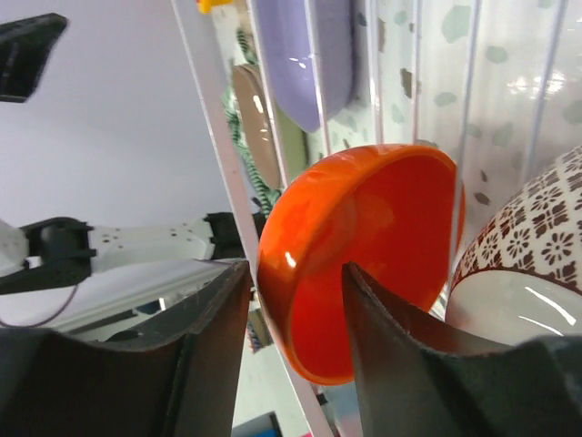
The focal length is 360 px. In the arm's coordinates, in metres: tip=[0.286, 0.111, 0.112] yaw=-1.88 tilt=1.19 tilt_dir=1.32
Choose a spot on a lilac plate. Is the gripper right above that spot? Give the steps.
Lilac plate: at (282, 17)
Where the gripper would land: (449, 212)
Gap right in the picture: about -0.260 m
Gap up in the picture: about -0.018 m, ignoring height (the point only appears above the landing spot because of the viewpoint)
Picture right, in the arm's axes = (cos(yaw), sin(yaw)) = (cos(-1.88), sin(-1.88)) = (-0.304, -0.953)
Picture up, in the arm's axes = (-sin(yaw), cos(yaw)) = (0.953, -0.304)
Move = gap right * picture right + gap up * picture up = -0.260 * (-0.304, -0.953) + (-0.018) * (0.953, -0.304) = (0.062, 0.253) m
New position = tip + move = (0.286, 0.111) + (0.062, 0.253) = (0.348, 0.364) m
Length of the move = sqrt(0.062^2 + 0.253^2) = 0.260 m
Lined up (within 0.02 m)? 0.260 >= 0.02, so no
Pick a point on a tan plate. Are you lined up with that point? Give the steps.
Tan plate: at (241, 72)
Where the gripper would land: (449, 212)
Gap right in the picture: about -0.316 m
Gap up in the picture: about -0.096 m, ignoring height (the point only appears above the landing spot because of the viewpoint)
Picture right, in the arm's axes = (cos(yaw), sin(yaw)) = (cos(-1.88), sin(-1.88)) = (-0.304, -0.953)
Picture up, in the arm's axes = (-sin(yaw), cos(yaw)) = (0.953, -0.304)
Move = gap right * picture right + gap up * picture up = -0.316 * (-0.304, -0.953) + (-0.096) * (0.953, -0.304) = (0.005, 0.330) m
New position = tip + move = (0.286, 0.111) + (0.005, 0.330) = (0.291, 0.441) m
Length of the move = sqrt(0.005^2 + 0.330^2) = 0.330 m
Lined up (within 0.02 m)? 0.330 >= 0.02, so no
